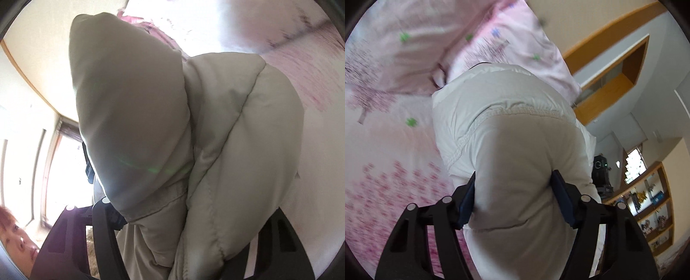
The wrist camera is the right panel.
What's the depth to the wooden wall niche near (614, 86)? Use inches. approx. 58.1 in
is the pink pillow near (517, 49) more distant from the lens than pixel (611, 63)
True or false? false
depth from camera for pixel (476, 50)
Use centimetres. approx. 25.8 cm
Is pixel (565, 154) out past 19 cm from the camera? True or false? false
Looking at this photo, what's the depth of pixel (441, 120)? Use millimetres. approx. 138 mm
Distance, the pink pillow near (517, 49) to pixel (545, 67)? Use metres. approx. 0.104 m
